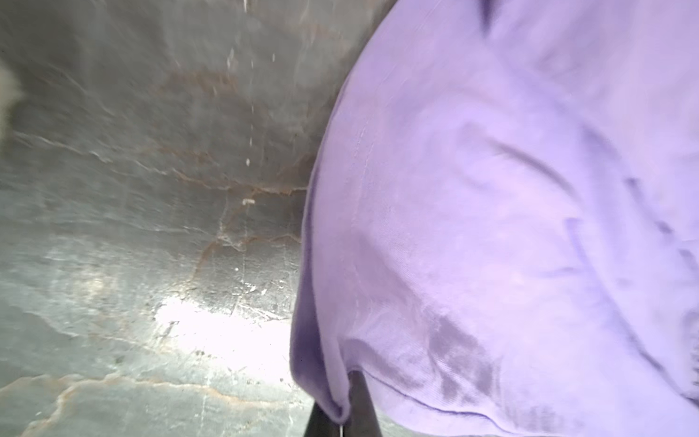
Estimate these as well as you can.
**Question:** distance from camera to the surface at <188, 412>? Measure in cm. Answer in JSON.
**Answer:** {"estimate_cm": 13.4}

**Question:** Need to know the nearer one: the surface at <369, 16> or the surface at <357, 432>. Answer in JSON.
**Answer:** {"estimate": "surface at <357, 432>"}

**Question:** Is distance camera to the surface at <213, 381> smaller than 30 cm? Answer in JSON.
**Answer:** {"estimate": true}

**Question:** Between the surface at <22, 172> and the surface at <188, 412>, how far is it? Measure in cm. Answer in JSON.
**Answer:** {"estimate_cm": 10.5}

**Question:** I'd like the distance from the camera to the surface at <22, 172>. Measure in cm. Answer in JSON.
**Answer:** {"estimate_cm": 10.1}

